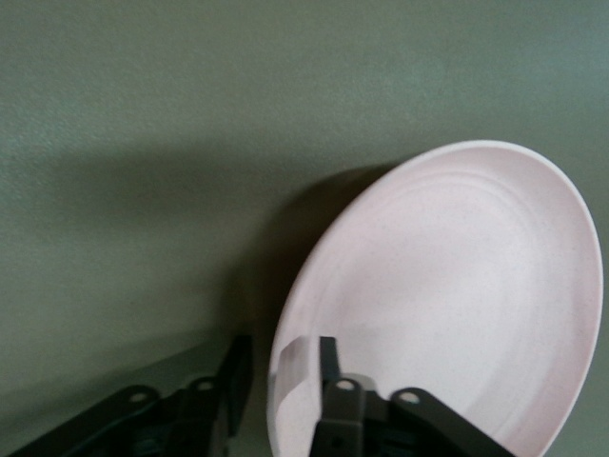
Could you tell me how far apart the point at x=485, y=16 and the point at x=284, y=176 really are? Roughly 13.5 cm.
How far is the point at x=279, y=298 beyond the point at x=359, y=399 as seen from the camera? Roughly 5.2 cm.
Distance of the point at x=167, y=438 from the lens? Roughly 8.7 cm.
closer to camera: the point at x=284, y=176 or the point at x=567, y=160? The point at x=284, y=176.
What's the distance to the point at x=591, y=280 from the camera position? Roughly 20.9 cm.
